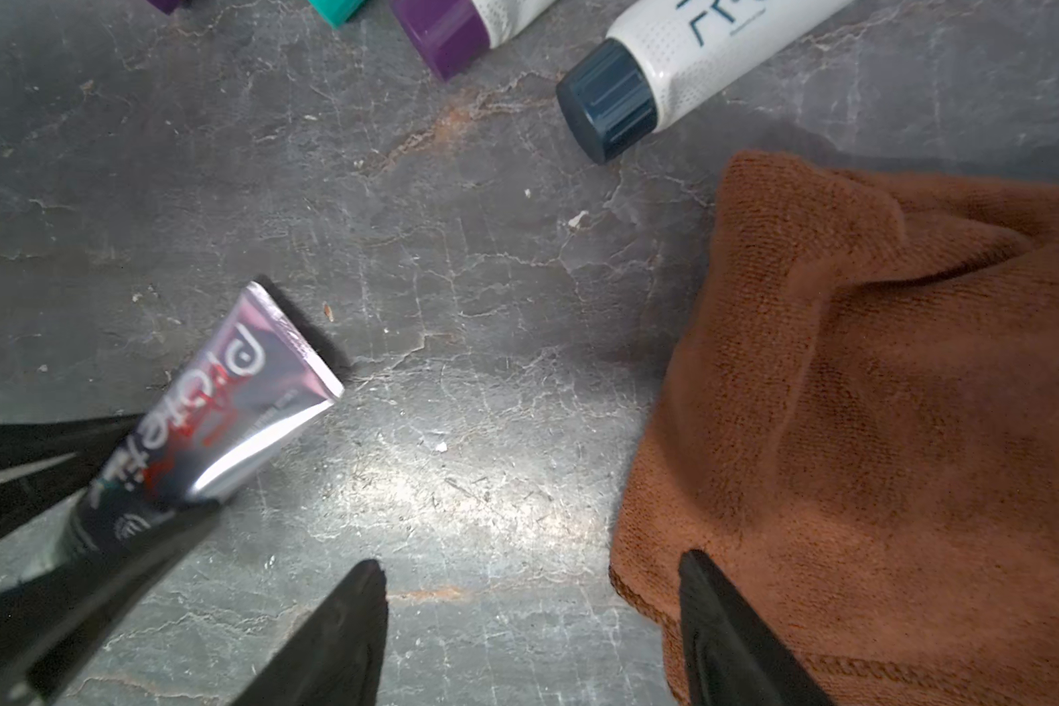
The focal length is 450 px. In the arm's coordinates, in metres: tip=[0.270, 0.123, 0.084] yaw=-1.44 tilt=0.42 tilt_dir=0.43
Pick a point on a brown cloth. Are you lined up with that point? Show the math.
Brown cloth: pixel (910, 445)
Going straight down, the gripper lands at: (558, 477)
Offset right in the image ~ 0.104 m
Offset up in the image ~ 0.023 m
Image right, in the arm's axes = (cos(yaw), sin(yaw)) = (cos(-1.44), sin(-1.44)) = (0.130, -0.991)
Image up, in the arm's axes = (-sin(yaw), cos(yaw)) = (0.991, 0.130)
Move = offset right * image right + offset up * image up = 0.104 * (0.130, -0.991) + 0.023 * (0.991, 0.130) = (0.036, -0.100) m
New position = tip + move = (0.270, 0.123) + (0.036, -0.100) = (0.306, 0.023) m
Length of the move = sqrt(0.036**2 + (-0.100)**2) = 0.106 m
Lined up (within 0.02 m)? 0.106 >= 0.02, so no
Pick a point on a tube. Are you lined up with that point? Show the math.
Tube: pixel (736, 5)
Going straight down, the gripper lands at: (558, 477)
Offset right in the image ~ 0.049 m
Offset up in the image ~ 0.134 m
Image right, in the arm's axes = (cos(yaw), sin(yaw)) = (cos(-1.44), sin(-1.44)) = (0.130, -0.991)
Image up, in the arm's axes = (-sin(yaw), cos(yaw)) = (0.991, 0.130)
Move = offset right * image right + offset up * image up = 0.049 * (0.130, -0.991) + 0.134 * (0.991, 0.130) = (0.139, -0.031) m
New position = tip + move = (0.270, 0.123) + (0.139, -0.031) = (0.409, 0.092) m
Length of the move = sqrt(0.139**2 + (-0.031)**2) = 0.142 m
Lined up (within 0.02 m)? 0.142 >= 0.02, so no
